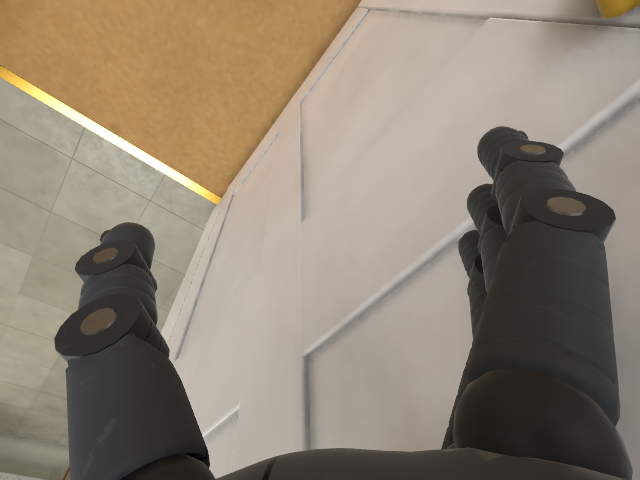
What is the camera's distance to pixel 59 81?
1.069m

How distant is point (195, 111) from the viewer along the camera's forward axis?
1146 millimetres

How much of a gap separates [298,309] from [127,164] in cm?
124.2

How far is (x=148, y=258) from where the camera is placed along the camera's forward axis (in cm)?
12.4

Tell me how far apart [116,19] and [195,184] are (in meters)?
0.566

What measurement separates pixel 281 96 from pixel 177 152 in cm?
45.5

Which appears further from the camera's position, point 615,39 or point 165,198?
point 165,198

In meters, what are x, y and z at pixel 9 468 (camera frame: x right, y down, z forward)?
(-2.250, 1.656, 2.329)

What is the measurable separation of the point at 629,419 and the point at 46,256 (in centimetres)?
194.1

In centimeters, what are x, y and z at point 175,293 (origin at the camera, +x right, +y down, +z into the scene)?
(-74.9, 27.7, 166.6)

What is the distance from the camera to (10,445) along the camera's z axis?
240.6 cm

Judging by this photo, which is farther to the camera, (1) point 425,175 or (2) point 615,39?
(1) point 425,175

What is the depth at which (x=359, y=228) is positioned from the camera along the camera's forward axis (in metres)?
0.292

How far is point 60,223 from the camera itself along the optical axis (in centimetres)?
138.6

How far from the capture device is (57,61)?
1.035m

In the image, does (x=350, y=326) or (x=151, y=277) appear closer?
(x=151, y=277)

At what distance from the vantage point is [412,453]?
0.128 feet

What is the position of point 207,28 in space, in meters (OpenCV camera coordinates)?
(-0.351, -0.660, 1.004)

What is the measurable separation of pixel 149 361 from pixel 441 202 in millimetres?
198

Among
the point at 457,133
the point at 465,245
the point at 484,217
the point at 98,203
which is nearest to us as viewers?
the point at 484,217

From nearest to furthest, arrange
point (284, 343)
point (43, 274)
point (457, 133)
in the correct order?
point (457, 133), point (284, 343), point (43, 274)

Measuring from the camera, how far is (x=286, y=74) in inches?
42.97

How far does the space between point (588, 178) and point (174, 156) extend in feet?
4.324
